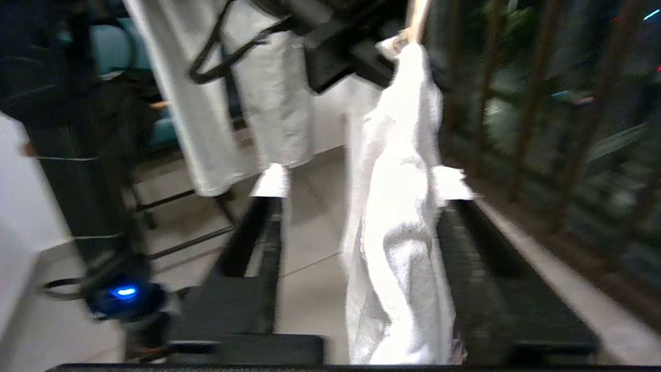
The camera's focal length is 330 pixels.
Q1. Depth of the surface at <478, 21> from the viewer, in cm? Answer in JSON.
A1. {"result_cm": 80.9}

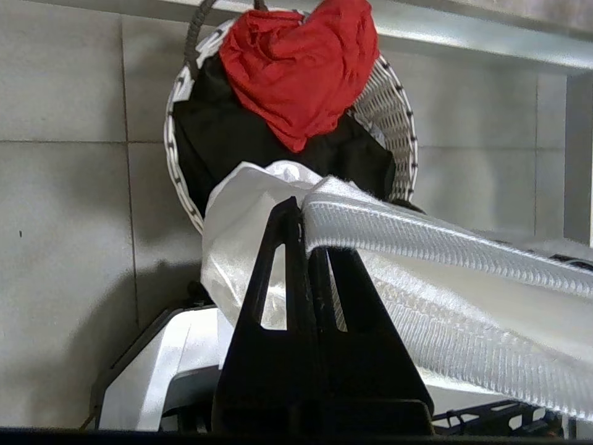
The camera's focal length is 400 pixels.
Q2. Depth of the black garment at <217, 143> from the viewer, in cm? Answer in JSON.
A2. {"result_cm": 49.1}

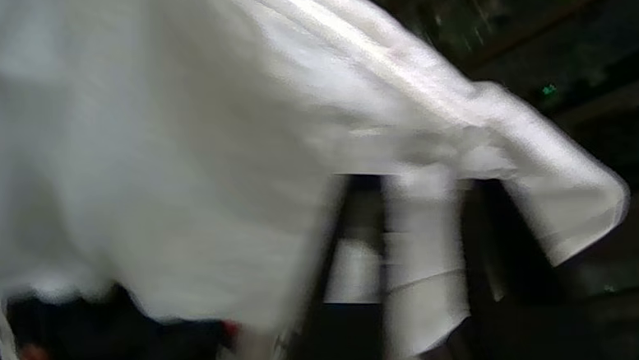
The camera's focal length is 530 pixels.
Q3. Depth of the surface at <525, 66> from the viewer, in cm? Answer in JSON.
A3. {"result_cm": 71.2}

